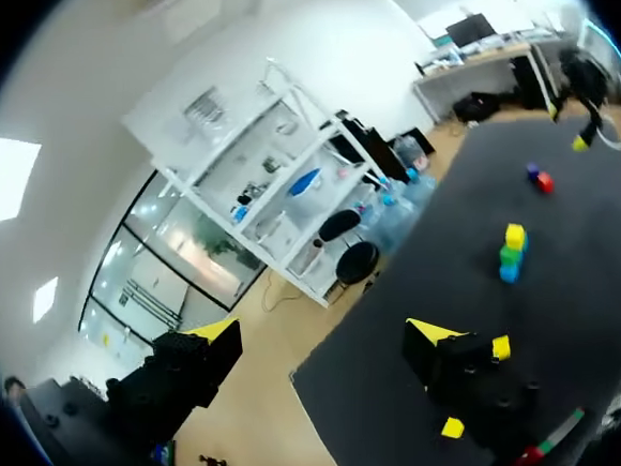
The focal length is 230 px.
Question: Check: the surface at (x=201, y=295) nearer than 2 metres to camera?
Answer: no

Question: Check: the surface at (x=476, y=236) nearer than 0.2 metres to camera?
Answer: no

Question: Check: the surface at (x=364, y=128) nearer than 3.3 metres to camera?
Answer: yes

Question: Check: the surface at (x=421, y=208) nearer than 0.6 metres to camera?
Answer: no

